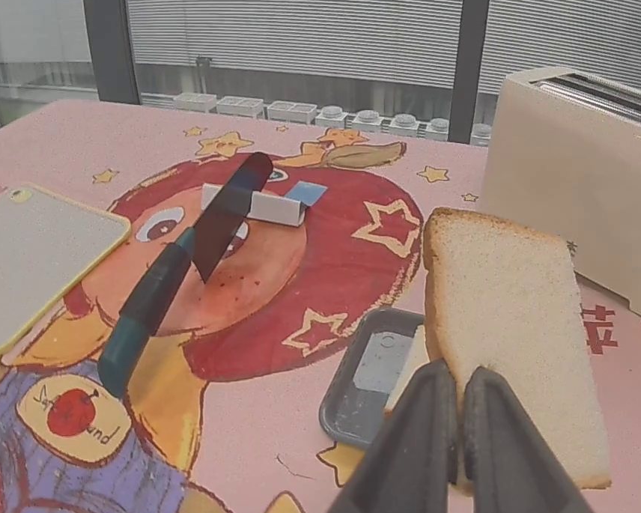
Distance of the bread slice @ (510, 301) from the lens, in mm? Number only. 99
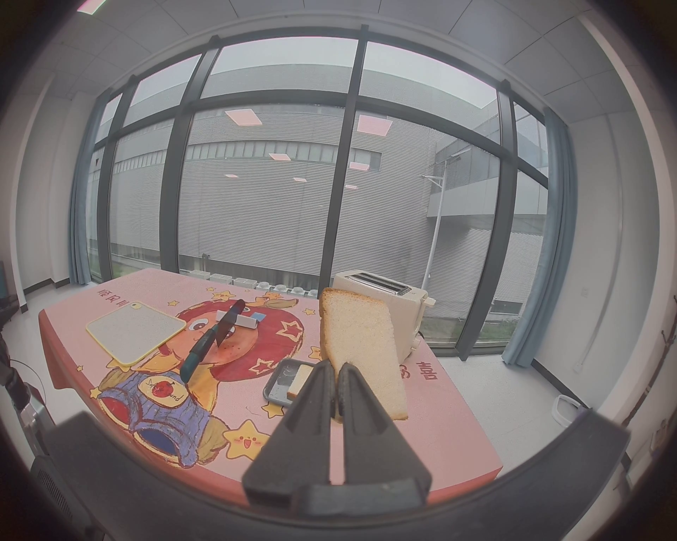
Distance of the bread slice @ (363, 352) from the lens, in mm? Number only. 98
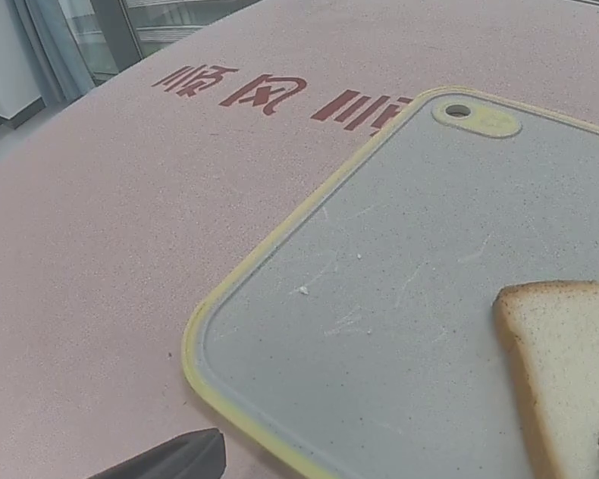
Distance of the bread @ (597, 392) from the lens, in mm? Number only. 78
